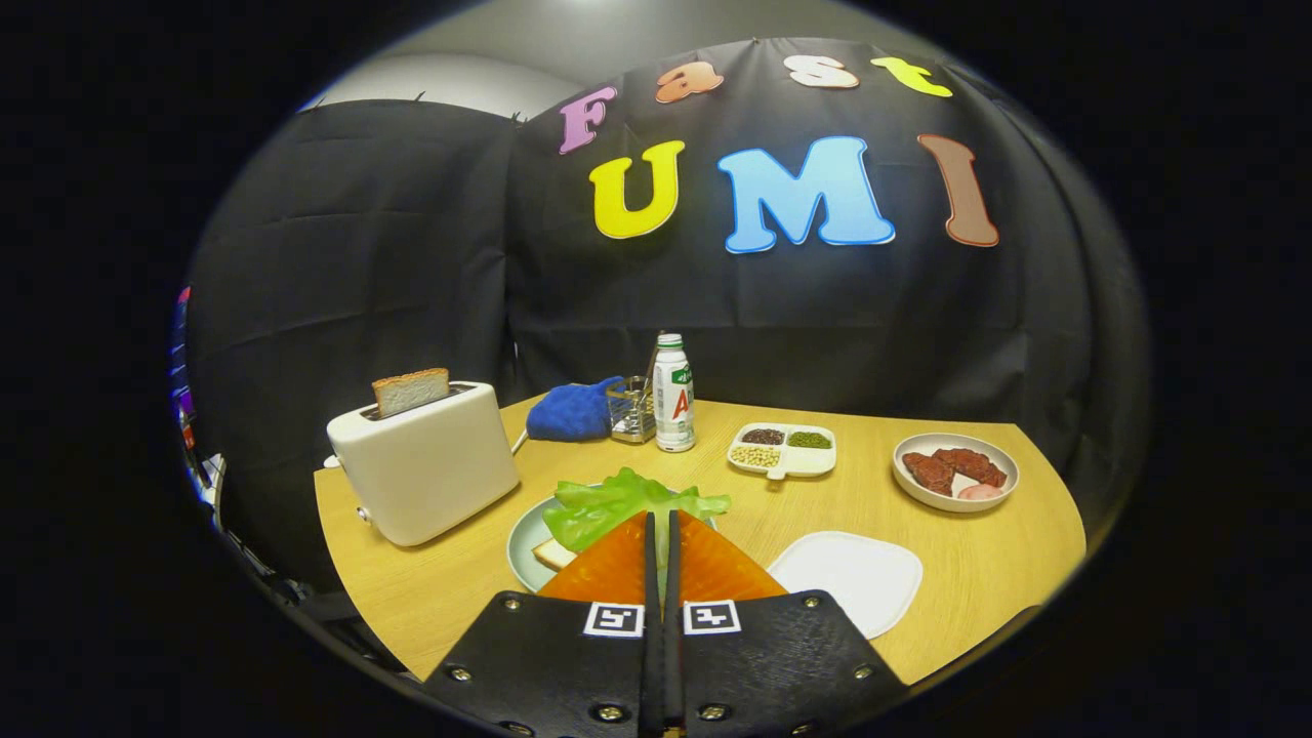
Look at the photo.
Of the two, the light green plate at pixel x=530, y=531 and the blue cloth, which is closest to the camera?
the light green plate
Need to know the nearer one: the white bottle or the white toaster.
the white toaster
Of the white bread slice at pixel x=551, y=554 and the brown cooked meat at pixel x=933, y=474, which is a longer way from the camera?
the brown cooked meat
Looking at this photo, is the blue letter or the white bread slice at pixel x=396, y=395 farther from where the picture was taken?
the blue letter
